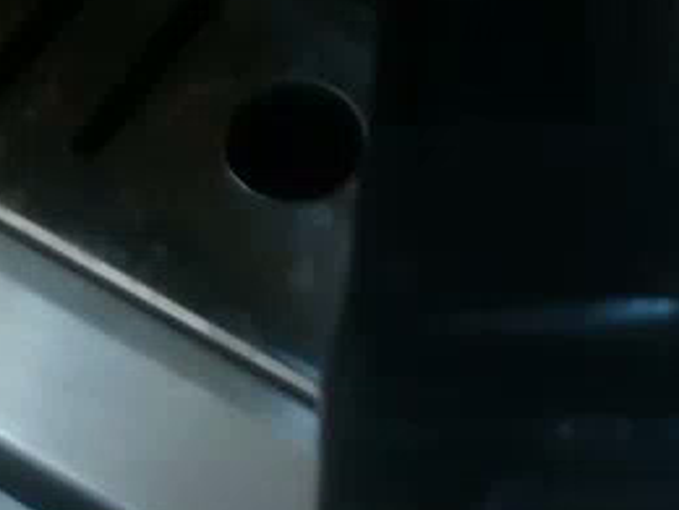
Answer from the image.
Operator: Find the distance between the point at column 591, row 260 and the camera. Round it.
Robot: 9 cm
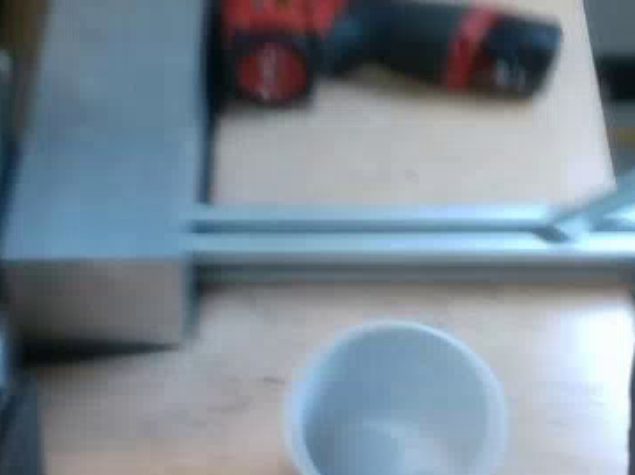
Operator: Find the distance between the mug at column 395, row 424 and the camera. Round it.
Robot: 47 cm
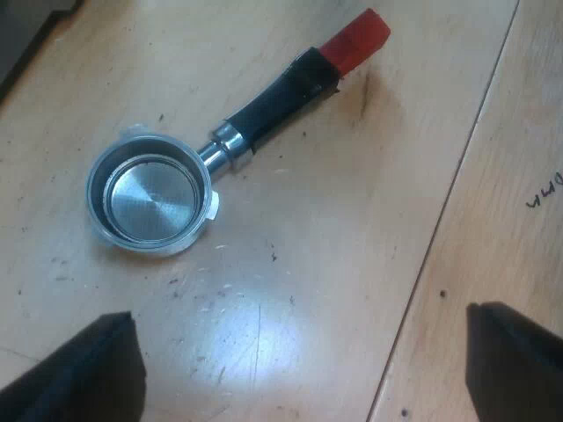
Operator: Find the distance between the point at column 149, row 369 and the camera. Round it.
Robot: 27 cm
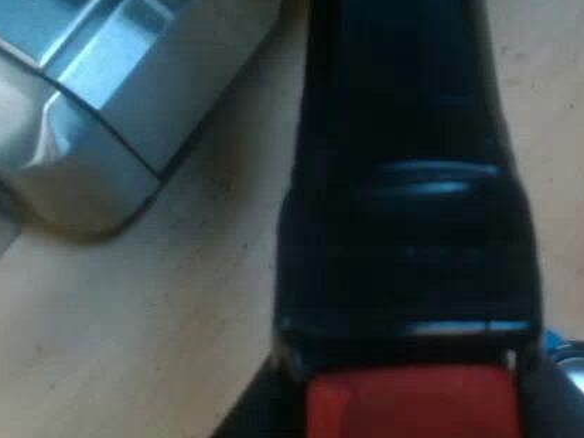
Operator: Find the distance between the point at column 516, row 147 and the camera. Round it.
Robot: 25 cm
